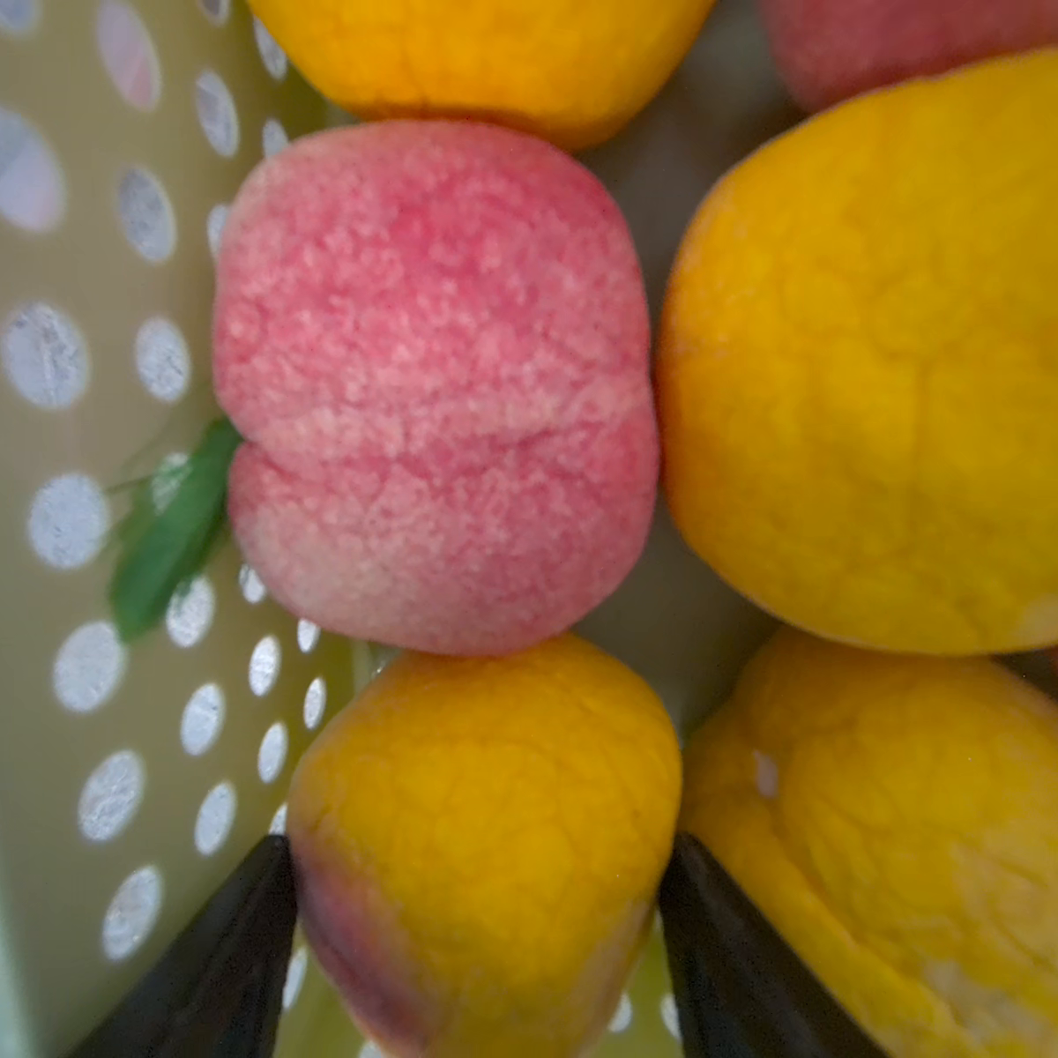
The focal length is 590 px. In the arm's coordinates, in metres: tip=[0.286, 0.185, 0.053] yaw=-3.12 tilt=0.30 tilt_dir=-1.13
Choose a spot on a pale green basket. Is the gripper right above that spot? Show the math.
Pale green basket: pixel (19, 152)
Going straight down, the gripper lands at: (488, 867)
Error right in the picture ≈ -0.041 m
Error up in the picture ≈ 0.089 m
Picture right, in the arm's axes = (cos(yaw), sin(yaw)) = (cos(-3.12), sin(-3.12)) = (-1.000, -0.022)
Picture up, in the arm's axes = (-sin(yaw), cos(yaw)) = (0.022, -1.000)
Move = error right * picture right + error up * picture up = -0.041 * (-1.000, -0.022) + 0.089 * (0.022, -1.000) = (0.043, -0.088) m
Goal = tip + move = (0.286, 0.185) + (0.043, -0.088) = (0.329, 0.097) m
Distance to move = sqrt(0.043^2 + (-0.088)^2) = 0.098 m
Lined up (within 0.02 m)? 0.098 >= 0.02, so no
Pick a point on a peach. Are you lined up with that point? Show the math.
Peach: pixel (436, 328)
Going straight down, the gripper lands at: (488, 867)
Error right in the picture ≈ -0.004 m
Error up in the picture ≈ 0.075 m
Picture right, in the arm's axes = (cos(yaw), sin(yaw)) = (cos(-3.12), sin(-3.12)) = (-1.000, -0.022)
Picture up, in the arm's axes = (-sin(yaw), cos(yaw)) = (0.022, -1.000)
Move = error right * picture right + error up * picture up = -0.004 * (-1.000, -0.022) + 0.075 * (0.022, -1.000) = (0.006, -0.075) m
Goal = tip + move = (0.286, 0.185) + (0.006, -0.075) = (0.292, 0.110) m
Distance to move = sqrt(0.006^2 + (-0.075)^2) = 0.075 m
Lined up (within 0.02 m)? 0.075 >= 0.02, so no
